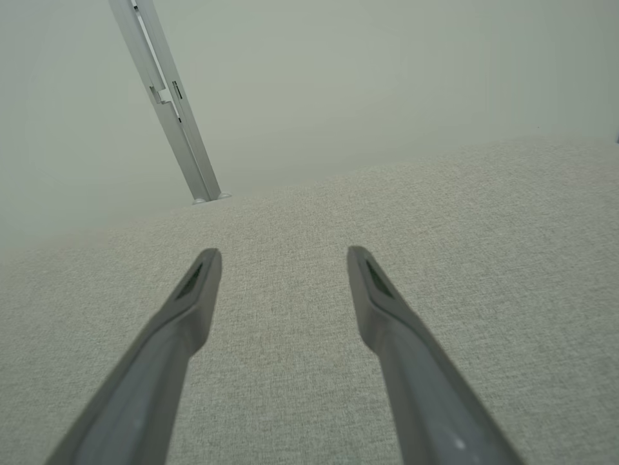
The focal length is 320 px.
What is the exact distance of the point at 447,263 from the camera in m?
0.26

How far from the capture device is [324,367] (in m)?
0.20

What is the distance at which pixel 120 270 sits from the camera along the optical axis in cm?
32.2

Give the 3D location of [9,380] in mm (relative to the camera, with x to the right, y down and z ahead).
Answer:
(-242, 120, 225)

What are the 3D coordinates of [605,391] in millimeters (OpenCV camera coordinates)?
(151, 81, 174)

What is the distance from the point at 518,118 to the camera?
70.6cm

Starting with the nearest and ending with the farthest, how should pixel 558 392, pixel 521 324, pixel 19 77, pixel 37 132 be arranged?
pixel 558 392 → pixel 521 324 → pixel 19 77 → pixel 37 132

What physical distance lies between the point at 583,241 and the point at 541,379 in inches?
5.24

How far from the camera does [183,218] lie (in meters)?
0.40

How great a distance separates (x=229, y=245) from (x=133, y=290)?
102 mm

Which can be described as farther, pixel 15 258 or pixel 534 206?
pixel 15 258

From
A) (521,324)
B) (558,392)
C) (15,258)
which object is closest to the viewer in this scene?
(558,392)

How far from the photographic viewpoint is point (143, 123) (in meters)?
0.65

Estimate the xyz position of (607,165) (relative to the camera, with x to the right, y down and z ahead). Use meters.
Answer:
(0.300, -0.068, 0.346)

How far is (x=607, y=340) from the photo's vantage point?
0.19 m

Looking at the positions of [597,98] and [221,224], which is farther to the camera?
[597,98]

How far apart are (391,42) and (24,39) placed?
2.323 feet

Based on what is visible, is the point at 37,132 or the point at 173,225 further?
the point at 37,132

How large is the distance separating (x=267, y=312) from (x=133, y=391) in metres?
0.19

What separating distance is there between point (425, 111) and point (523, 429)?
0.64 metres

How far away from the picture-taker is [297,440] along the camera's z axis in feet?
0.56

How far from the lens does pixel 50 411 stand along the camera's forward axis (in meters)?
0.20

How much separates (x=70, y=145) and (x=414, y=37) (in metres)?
0.76
